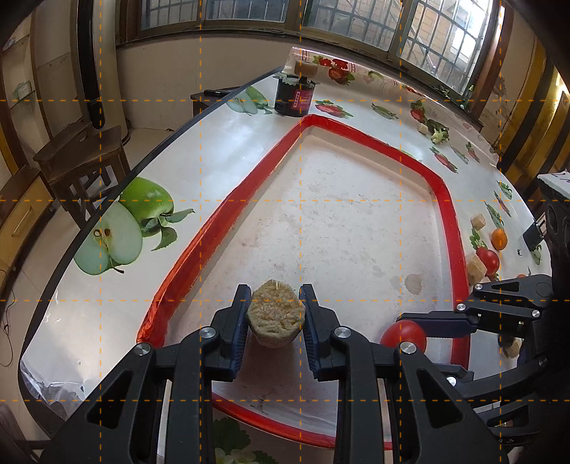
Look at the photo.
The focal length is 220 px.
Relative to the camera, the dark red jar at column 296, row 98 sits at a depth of 28.4 cm.
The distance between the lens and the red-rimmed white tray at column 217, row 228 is 13.5 cm.
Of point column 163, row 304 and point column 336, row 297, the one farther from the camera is point column 336, row 297.
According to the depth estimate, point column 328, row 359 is 6.9 cm from the camera.
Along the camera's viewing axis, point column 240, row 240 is 15.8 cm out.
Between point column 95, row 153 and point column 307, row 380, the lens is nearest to point column 307, row 380.
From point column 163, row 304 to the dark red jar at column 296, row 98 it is 31.5 cm.
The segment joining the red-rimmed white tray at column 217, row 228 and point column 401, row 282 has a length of 14.9 cm.
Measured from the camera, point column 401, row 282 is 15.7 cm away.
